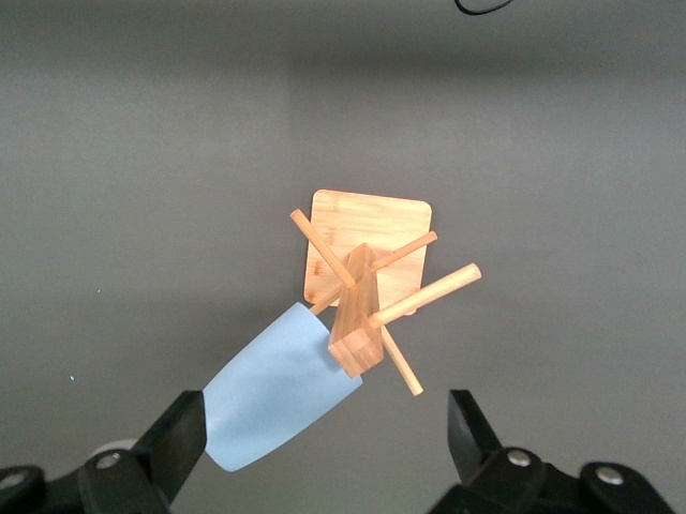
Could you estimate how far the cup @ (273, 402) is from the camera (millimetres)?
267mm
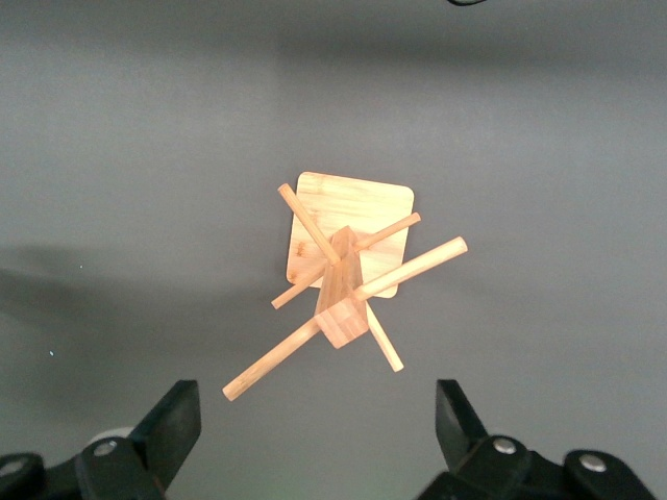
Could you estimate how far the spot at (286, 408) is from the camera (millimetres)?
634mm
